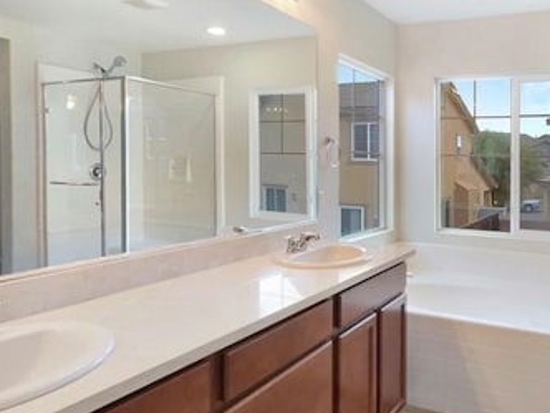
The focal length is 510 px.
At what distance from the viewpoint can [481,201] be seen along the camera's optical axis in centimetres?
376

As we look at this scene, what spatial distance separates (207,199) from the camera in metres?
2.30

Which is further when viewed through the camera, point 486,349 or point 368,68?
point 368,68

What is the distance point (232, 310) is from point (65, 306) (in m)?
0.50

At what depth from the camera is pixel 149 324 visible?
1.42m

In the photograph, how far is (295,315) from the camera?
1588mm

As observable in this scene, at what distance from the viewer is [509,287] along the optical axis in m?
3.34

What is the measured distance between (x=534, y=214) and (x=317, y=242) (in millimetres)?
1824

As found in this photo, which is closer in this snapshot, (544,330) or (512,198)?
(544,330)

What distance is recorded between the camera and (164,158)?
2.13 meters

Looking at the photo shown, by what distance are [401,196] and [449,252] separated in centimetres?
59

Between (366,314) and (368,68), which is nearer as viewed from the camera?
(366,314)

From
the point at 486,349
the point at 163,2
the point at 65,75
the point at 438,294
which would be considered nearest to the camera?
the point at 65,75

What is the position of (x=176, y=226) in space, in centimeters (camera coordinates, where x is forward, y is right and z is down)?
(210, -37, 8)

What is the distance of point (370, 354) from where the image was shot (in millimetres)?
2055

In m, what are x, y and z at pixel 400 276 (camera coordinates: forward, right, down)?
(2.35, 0.60, 0.33)

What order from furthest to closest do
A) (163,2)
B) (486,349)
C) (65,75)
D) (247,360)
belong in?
(486,349) → (163,2) → (65,75) → (247,360)

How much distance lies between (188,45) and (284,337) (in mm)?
1259

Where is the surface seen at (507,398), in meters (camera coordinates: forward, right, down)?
(2.36, 1.16, 0.96)

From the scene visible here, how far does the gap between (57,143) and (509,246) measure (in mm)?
3025

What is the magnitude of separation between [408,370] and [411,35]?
2.53 meters

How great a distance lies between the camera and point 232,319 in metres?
1.42

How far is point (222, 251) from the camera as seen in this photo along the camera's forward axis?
7.49 ft
